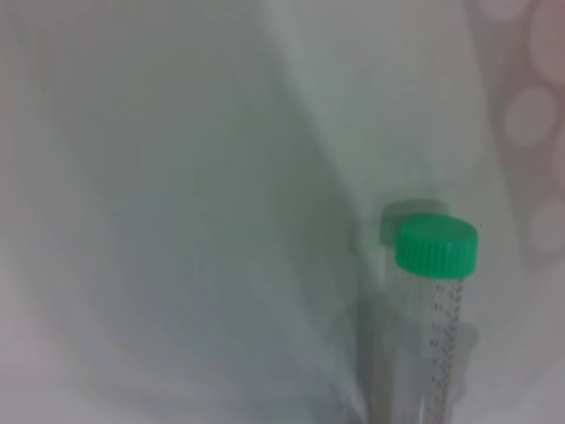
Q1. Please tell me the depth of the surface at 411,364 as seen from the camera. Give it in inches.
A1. 6.4 inches, roughly.

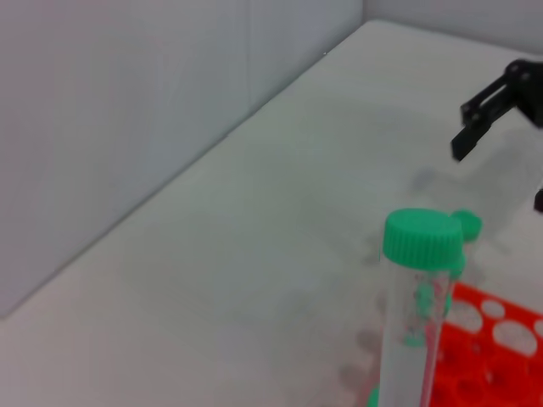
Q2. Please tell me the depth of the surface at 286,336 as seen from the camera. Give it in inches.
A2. 16.5 inches, roughly.

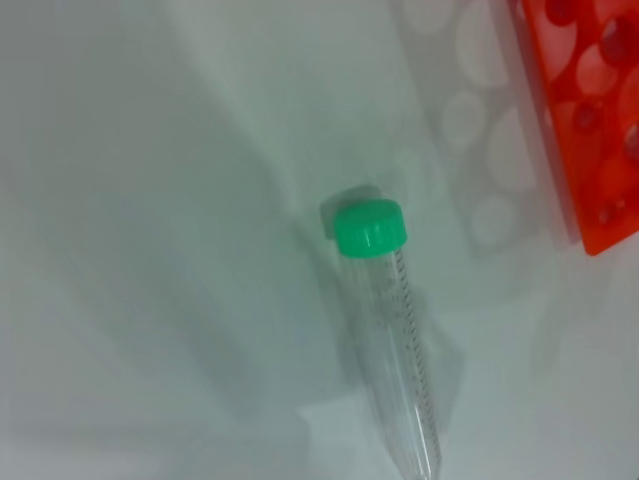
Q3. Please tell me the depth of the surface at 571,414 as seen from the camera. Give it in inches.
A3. 10.1 inches, roughly.

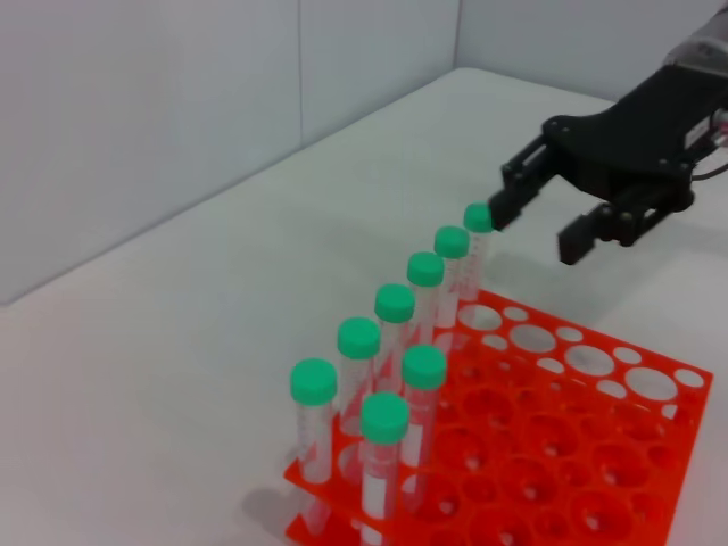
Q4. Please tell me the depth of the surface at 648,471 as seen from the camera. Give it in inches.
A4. 14.2 inches, roughly.

